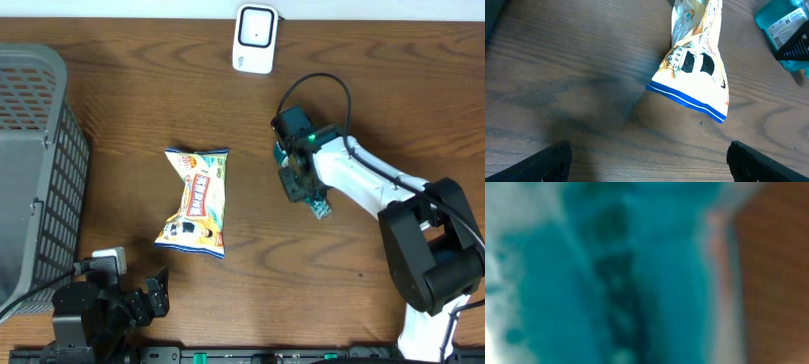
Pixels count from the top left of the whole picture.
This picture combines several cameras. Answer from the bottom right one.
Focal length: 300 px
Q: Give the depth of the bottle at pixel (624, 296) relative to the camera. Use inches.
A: The bottle at pixel (624, 296) sits about 3.3 in away.
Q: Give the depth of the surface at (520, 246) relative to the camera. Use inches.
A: The surface at (520, 246) sits about 3.1 in away.
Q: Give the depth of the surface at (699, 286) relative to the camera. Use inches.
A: The surface at (699, 286) sits about 3.3 in away.
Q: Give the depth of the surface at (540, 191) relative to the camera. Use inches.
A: The surface at (540, 191) sits about 3.0 in away.
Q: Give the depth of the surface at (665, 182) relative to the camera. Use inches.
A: The surface at (665, 182) sits about 2.9 in away.
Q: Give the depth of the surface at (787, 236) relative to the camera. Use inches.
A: The surface at (787, 236) sits about 3.1 in away.
